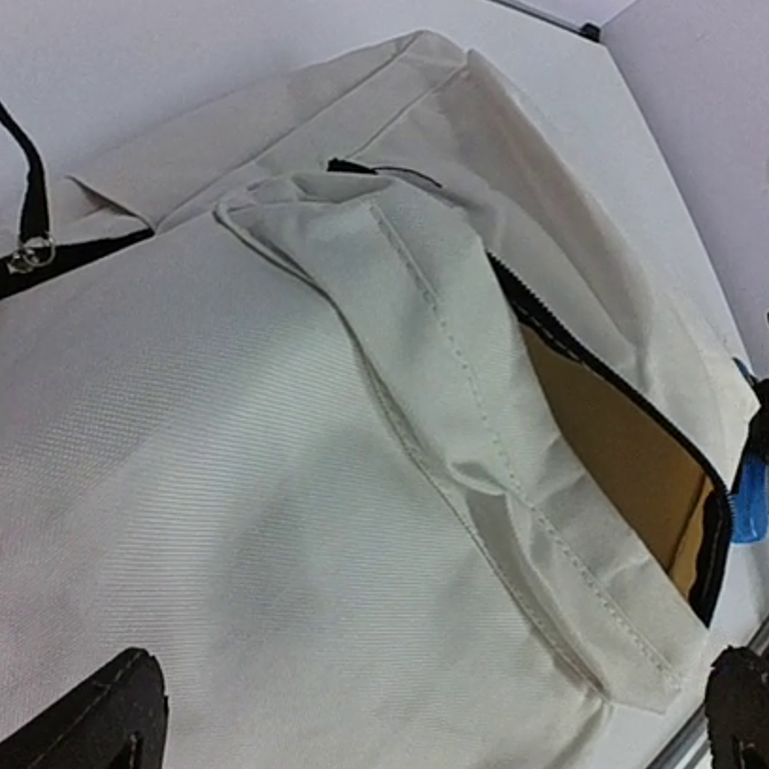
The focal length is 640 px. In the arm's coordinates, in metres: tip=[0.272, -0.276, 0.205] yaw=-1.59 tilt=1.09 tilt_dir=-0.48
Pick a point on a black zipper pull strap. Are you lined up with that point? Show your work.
Black zipper pull strap: pixel (34, 253)
Spot straight below the gripper: (251, 672)
Error right in the image ≈ -0.078 m
Error up in the image ≈ 0.107 m
Image right, in the arm's axes = (cos(yaw), sin(yaw)) = (cos(-1.59), sin(-1.59)) = (-0.019, -1.000)
Image up, in the arm's axes = (-sin(yaw), cos(yaw)) = (1.000, -0.019)
Move = error right * image right + error up * image up = -0.078 * (-0.019, -1.000) + 0.107 * (1.000, -0.019) = (0.108, 0.076) m
Goal = tip + move = (0.272, -0.276) + (0.108, 0.076) = (0.380, -0.200) m
Length of the move = sqrt(0.108^2 + 0.076^2) = 0.132 m
Lined up (within 0.02 m)? 0.132 >= 0.02, so no
